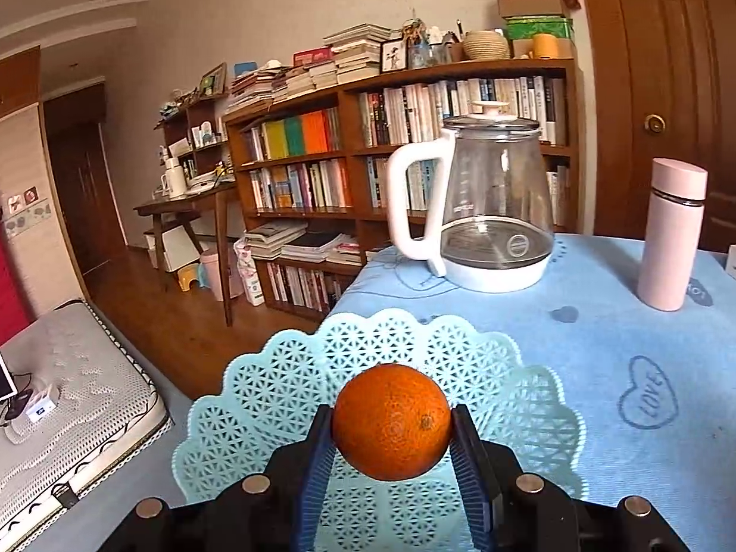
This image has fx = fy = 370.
Q1. If the camera faces along -z, as in OpenGL, which would have the larger z coordinate, the pink flask or the orange located at (392, 412)?
A1. the orange

Q2. Which sits closer to the frame's right border: the pink flask or the orange located at (392, 412)?
A2. the pink flask

Q3. Would `dist(the pink flask) > dist(the orange located at (392, 412))` evaluate to true, with dist measured from the camera?
A3. yes

Q4. After swapping the positions of the orange located at (392, 412) and the pink flask in an editor, which side of the pink flask is the orange located at (392, 412) on, left or right?
A4. right

